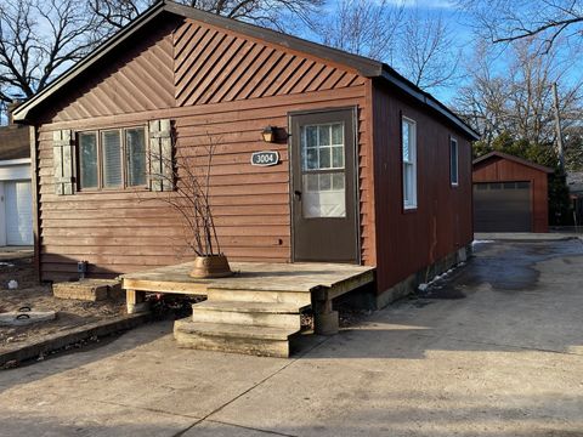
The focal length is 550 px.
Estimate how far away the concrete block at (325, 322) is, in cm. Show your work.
Edges: (314, 322), (339, 322)
Physical span ~ 25.8 cm
Span in the image = 339 - 314 = 25 px
Depth = focal length * physical span / span in the image = 550 * 25.8 / 25 = 567.6 cm
